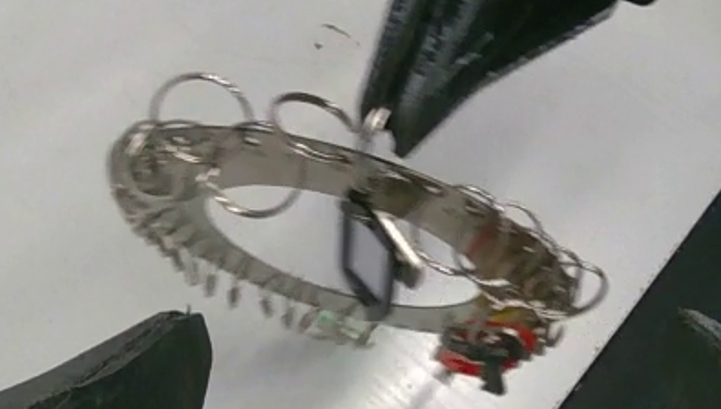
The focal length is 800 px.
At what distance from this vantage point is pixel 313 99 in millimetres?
439

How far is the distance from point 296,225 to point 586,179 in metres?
0.165

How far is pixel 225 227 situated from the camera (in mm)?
403

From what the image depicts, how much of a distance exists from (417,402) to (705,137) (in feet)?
0.792

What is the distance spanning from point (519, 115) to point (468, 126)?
32 mm

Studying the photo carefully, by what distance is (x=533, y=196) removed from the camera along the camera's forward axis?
16.99 inches

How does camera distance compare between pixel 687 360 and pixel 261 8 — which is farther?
pixel 261 8

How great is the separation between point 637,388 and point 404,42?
300 millimetres

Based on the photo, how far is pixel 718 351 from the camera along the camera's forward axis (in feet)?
0.377

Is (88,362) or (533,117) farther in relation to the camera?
(533,117)

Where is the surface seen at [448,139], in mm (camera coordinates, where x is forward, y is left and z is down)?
(439, -49, -36)

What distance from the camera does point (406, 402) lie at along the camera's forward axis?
1.238 ft

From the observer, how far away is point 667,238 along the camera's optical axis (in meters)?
0.431

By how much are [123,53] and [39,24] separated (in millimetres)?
46

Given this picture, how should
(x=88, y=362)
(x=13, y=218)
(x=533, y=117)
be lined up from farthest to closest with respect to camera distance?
(x=533, y=117), (x=13, y=218), (x=88, y=362)

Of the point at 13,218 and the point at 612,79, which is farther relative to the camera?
the point at 612,79

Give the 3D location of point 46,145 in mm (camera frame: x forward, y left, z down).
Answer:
(411, 155, -29)

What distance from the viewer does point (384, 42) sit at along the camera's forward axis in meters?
0.158

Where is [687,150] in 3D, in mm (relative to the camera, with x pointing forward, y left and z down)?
(457, -195, -32)

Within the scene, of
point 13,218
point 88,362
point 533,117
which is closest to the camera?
point 88,362

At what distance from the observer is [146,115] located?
424 mm

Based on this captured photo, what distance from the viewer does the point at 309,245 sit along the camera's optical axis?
404mm
